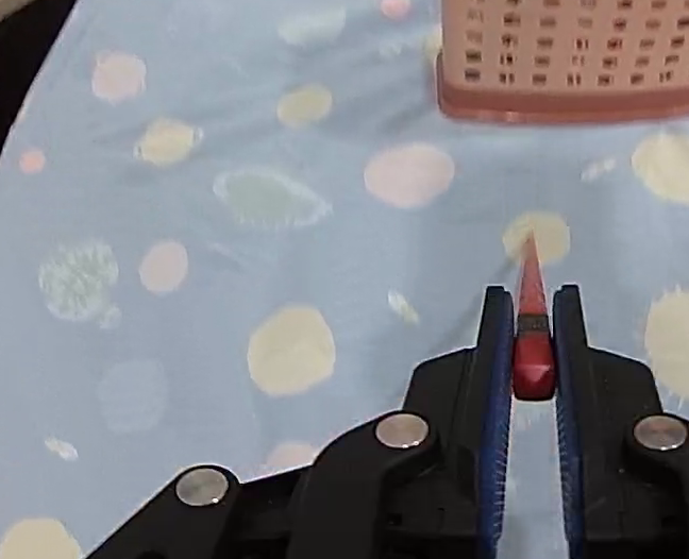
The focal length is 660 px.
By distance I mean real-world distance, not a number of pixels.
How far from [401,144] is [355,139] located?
27 millimetres

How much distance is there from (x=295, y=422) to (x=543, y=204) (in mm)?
172

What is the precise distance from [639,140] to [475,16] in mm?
123

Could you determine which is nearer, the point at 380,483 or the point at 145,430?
the point at 380,483

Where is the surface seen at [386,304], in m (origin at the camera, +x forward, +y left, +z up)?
(0.322, -0.020, -0.012)

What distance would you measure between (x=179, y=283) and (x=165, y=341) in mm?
33

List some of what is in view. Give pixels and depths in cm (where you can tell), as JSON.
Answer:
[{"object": "red chopstick", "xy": [532, 294]}, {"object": "tabletop", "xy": [191, 273], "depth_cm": 34.5}, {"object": "pink utensil basket", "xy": [595, 18], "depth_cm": 29.3}]

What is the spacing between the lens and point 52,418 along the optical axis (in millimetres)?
315

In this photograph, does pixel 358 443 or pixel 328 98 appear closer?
pixel 358 443

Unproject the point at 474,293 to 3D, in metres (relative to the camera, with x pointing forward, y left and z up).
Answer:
(0.319, -0.064, -0.007)

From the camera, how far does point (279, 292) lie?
0.333 m

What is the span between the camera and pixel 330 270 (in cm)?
33.5

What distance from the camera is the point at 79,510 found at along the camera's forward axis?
11.50 inches

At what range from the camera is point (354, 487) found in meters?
0.075

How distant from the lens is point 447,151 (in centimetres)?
36.1

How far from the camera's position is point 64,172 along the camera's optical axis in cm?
38.6

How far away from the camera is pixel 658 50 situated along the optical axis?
12.15 inches

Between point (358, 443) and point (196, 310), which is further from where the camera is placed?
point (196, 310)
